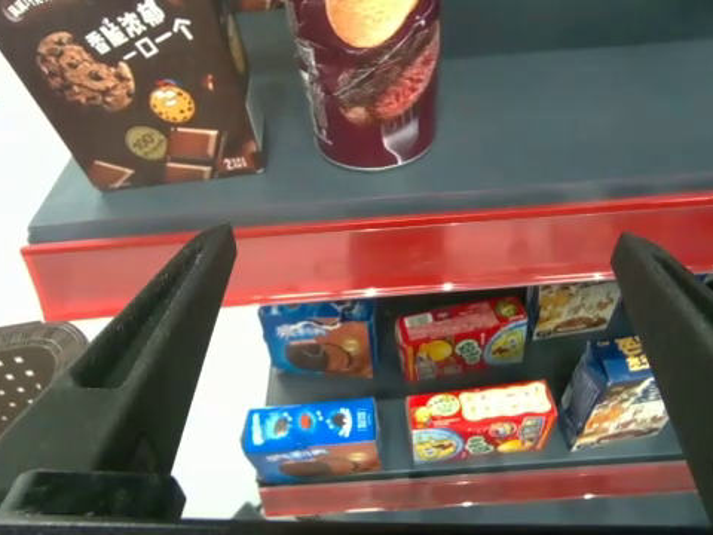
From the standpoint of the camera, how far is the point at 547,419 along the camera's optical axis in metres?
0.500

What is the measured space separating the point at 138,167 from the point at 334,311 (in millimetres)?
365

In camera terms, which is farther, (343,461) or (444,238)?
(343,461)

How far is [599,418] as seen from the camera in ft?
1.604

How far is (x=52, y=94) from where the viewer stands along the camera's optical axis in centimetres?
21.9

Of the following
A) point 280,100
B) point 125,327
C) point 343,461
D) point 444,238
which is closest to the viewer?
point 125,327

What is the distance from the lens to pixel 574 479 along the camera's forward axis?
539mm

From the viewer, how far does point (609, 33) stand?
1.044ft

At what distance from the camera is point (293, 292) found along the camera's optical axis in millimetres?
249

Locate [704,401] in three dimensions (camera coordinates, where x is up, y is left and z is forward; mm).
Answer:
(-25, -64, 85)

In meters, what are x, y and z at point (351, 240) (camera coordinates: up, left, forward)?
(0.013, 0.002, 0.236)

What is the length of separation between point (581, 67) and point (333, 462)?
0.436m

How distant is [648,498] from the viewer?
0.542 metres

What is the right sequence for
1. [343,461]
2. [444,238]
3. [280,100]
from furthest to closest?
[343,461] > [280,100] > [444,238]

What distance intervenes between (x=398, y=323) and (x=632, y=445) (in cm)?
30.1

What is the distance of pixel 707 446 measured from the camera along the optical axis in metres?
0.084

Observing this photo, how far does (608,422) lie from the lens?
0.501 meters

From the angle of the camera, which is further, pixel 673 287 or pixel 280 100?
pixel 280 100

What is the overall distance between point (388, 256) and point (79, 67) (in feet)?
0.511

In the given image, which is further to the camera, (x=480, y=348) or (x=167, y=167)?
(x=480, y=348)

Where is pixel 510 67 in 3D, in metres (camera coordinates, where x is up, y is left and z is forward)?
(0.126, -0.097, 0.302)

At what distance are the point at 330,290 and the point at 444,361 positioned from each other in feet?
1.295

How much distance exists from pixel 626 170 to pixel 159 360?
0.230m
